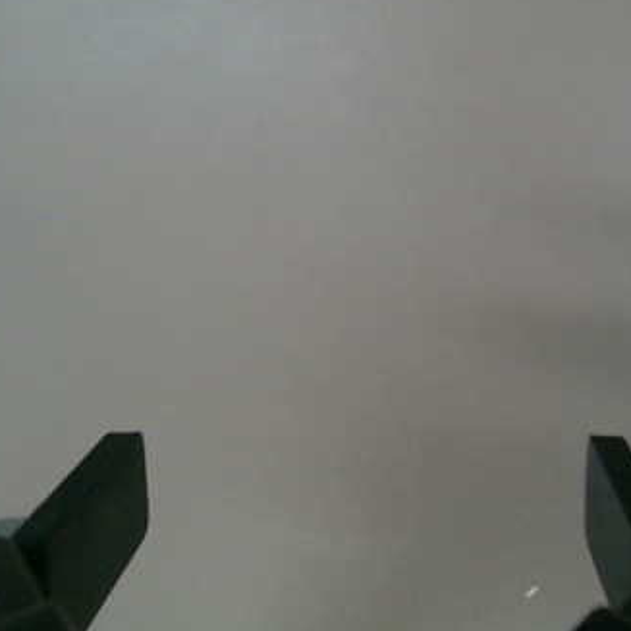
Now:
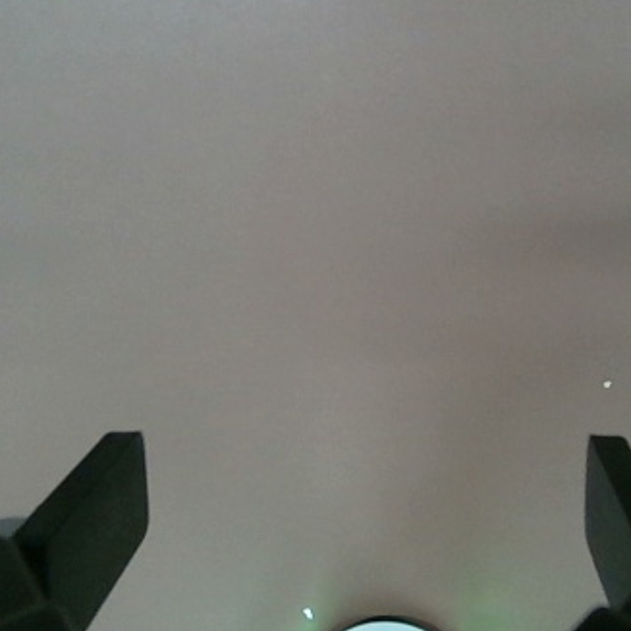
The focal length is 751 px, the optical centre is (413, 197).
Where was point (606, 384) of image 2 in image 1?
[531, 593]
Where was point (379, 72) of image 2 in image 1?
[357, 231]
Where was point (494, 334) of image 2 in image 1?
[423, 519]
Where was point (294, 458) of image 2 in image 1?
[186, 611]
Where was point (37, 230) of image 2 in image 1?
out of view
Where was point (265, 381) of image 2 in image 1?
[173, 522]
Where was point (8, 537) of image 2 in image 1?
on the gripper
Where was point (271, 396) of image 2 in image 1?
[176, 540]
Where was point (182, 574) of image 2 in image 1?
out of view
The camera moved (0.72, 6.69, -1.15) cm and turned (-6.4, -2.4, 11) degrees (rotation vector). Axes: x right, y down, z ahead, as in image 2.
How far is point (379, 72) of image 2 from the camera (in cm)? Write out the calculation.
Same point in image 1: (357, 231)
Lens distortion: small
Corrected for the turn = (357, 231) rotated by (6.4, 2.4, -11) degrees = (388, 155)
Shift in y = 155 - 72 = 83 px
Pixels from centre = 155 - 197 = -42 px
Depth = (focal length * move down - pixels from centre * move ahead) / shift = (751 * 6.69 - (-42) * (-1.15)) / 83 = (5024.19 - 48.3) / 83 = 4975.89 / 83 = 60.0 cm
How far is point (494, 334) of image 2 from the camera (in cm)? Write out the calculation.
Same point in image 1: (423, 519)
Lens distortion: small
Corrected for the turn = (423, 519) rotated by (6.4, 2.4, -11) degrees = (505, 415)
Shift in y = 415 - 334 = 81 px
Pixels from centre = 415 - 197 = 218 px
Depth = (focal length * move down - pixels from centre * move ahead) / shift = (751 * 6.69 - 218 * (-1.15)) / 81 = (5024.19 - (-250.7)) / 81 = 5274.89 / 81 = 65.1 cm
